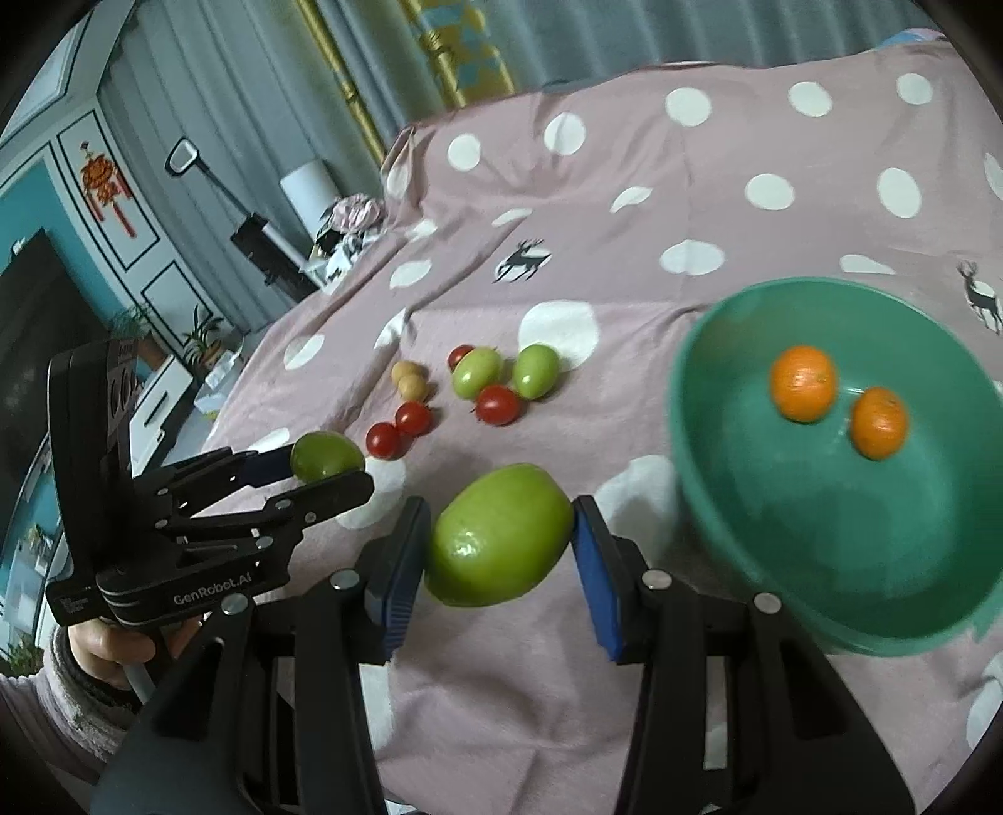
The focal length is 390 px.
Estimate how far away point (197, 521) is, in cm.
11.7
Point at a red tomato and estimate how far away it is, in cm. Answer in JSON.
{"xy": [499, 405], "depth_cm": 27.0}
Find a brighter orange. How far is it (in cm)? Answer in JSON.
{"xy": [802, 375], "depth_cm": 17.4}
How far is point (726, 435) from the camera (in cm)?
19.6
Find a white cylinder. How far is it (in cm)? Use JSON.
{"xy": [308, 188], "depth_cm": 99.3}
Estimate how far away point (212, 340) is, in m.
1.922
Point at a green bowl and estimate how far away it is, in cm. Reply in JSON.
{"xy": [806, 525], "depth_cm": 15.1}
